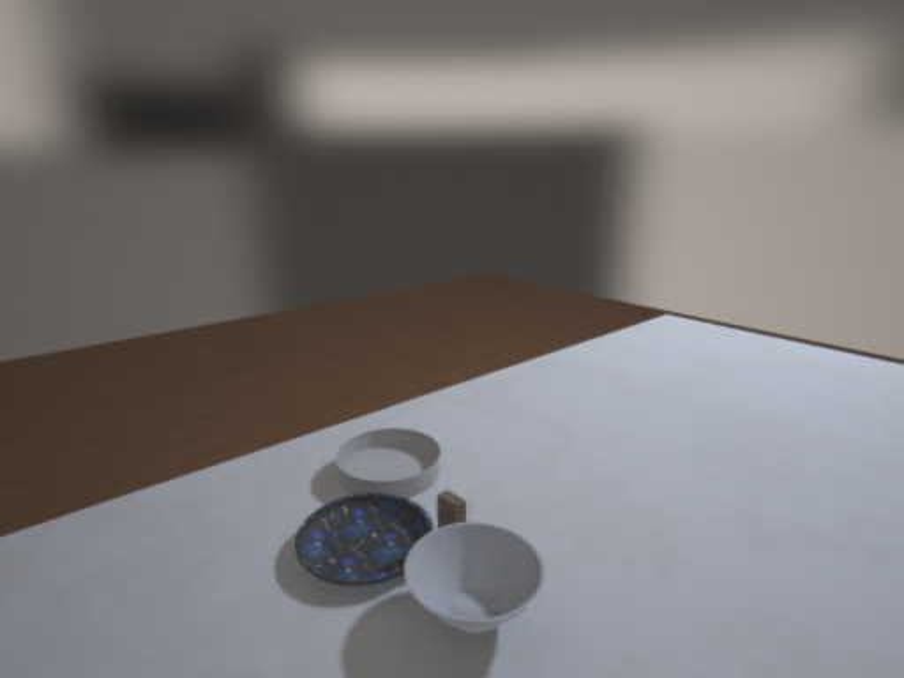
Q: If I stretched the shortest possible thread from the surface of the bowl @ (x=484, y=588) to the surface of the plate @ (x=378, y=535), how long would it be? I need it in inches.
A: Around 1.1 inches
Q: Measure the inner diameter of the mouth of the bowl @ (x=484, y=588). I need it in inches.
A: Around 4.6 inches
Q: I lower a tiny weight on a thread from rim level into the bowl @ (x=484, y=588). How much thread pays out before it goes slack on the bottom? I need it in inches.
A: Around 1.8 inches
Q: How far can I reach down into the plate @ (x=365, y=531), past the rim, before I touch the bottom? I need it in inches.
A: Around 0.7 inches
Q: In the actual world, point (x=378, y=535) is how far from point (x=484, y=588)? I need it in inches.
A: Around 5.5 inches
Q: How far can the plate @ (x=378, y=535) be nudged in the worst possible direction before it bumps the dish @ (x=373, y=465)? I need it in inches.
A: Around 0.3 inches
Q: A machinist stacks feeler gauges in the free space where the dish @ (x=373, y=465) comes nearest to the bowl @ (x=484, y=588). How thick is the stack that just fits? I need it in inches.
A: Around 5.2 inches
